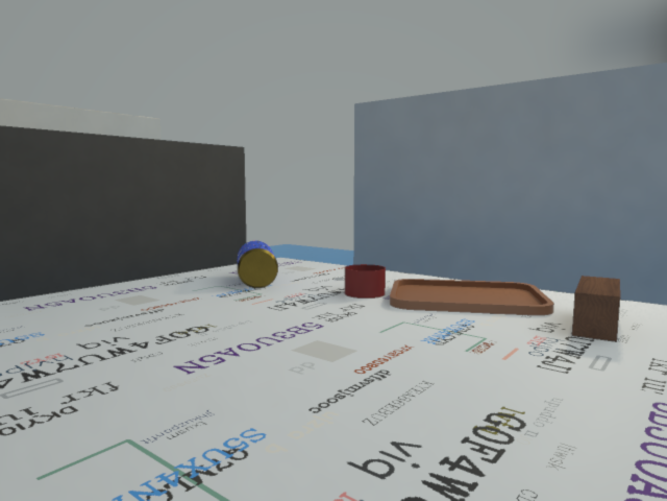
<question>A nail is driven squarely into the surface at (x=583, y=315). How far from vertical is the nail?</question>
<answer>90°.</answer>
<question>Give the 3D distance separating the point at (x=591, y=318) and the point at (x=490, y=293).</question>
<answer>21.4 cm.</answer>
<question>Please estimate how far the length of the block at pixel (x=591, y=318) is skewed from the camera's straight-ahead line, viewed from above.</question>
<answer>30°.</answer>
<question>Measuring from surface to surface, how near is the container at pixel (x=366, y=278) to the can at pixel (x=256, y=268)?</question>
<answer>11.3 cm.</answer>
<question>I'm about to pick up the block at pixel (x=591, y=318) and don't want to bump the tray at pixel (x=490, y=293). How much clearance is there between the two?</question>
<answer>2.8 cm.</answer>
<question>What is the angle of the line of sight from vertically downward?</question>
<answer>83°.</answer>
